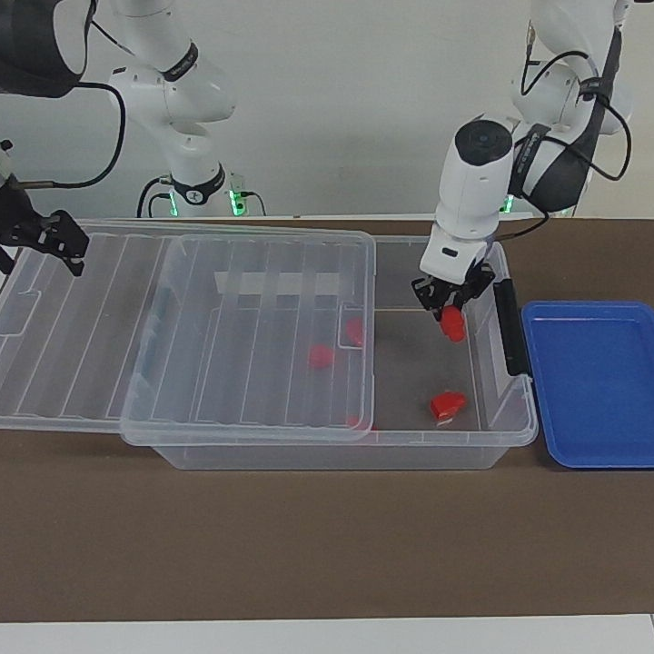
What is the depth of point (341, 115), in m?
1.738
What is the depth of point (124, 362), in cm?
81.2
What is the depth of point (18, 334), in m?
0.835
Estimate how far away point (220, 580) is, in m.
0.810
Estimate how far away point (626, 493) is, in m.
0.895
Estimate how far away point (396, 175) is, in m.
1.942
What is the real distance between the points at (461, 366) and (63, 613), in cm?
72.6
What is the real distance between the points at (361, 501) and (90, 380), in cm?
44.1
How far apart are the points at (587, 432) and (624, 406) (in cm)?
9.1
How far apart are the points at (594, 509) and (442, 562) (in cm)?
25.8
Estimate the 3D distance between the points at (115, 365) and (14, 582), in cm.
34.4
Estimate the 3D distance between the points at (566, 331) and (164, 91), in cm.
90.5
